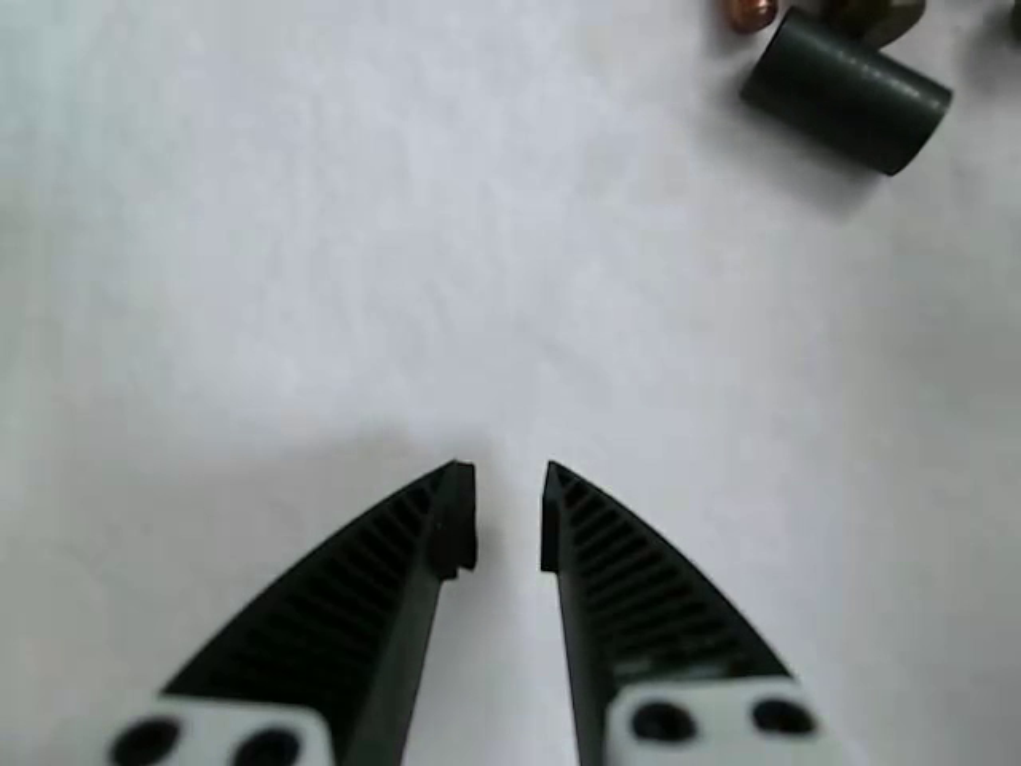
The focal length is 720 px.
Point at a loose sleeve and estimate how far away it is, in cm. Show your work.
Position in the image: (844, 93)
Edge pixels: (765, 52), (928, 139)
Apparent span = sqrt((928 - 765)^2 + (139 - 52)^2) = 185 px
Real span ≈ 3.3 cm
Distance from the camera = focal length * real span / apparent span = 720 * 3.3 / 185 = 12.8 cm
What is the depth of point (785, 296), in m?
0.145
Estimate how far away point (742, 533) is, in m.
0.139
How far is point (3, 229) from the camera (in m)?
0.149
